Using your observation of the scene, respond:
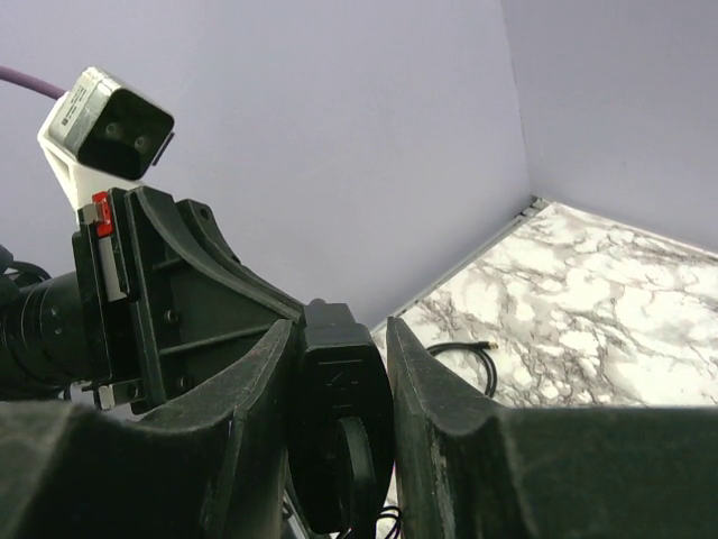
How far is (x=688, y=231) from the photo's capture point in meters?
0.71

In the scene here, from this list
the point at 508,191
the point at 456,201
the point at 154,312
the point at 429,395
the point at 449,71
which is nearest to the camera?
the point at 429,395

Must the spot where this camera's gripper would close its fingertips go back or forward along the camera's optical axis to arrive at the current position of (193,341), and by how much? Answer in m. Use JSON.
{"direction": "forward", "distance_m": 0.042}

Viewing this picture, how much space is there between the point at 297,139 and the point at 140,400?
52.5 centimetres

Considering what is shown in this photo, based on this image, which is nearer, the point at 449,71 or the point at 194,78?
the point at 194,78

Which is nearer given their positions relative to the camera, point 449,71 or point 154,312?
point 154,312

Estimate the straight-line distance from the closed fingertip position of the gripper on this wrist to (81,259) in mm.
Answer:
121

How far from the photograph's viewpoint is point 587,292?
28.27 inches

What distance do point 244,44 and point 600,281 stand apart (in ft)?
2.12

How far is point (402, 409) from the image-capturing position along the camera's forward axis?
101 mm

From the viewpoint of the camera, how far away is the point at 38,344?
0.20 metres

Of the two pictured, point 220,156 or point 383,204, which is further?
point 383,204

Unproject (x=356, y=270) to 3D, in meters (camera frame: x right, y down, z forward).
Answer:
(-0.011, -0.003, 0.796)

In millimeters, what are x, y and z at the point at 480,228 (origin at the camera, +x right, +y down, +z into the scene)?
(249, -91, 923)

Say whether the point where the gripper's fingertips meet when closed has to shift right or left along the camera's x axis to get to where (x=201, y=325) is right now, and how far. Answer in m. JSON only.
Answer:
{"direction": "left", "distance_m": 0.065}

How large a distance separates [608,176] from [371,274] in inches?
17.97

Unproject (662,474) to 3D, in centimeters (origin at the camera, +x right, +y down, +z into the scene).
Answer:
(2.1, 1.4, 3.1)

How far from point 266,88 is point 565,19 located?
1.535ft

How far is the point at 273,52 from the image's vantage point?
22.82 inches

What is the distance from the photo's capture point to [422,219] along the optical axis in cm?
83.2

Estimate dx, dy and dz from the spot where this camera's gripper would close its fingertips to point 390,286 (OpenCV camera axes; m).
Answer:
(0.062, 0.009, 0.708)

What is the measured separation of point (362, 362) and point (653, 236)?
81.8cm

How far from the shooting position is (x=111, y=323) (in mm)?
182

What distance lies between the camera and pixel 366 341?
0.12m

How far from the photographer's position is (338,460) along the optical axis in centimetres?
11.6

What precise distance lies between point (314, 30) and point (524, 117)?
0.46 m

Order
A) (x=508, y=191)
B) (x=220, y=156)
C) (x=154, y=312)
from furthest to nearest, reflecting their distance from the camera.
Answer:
(x=508, y=191) → (x=220, y=156) → (x=154, y=312)
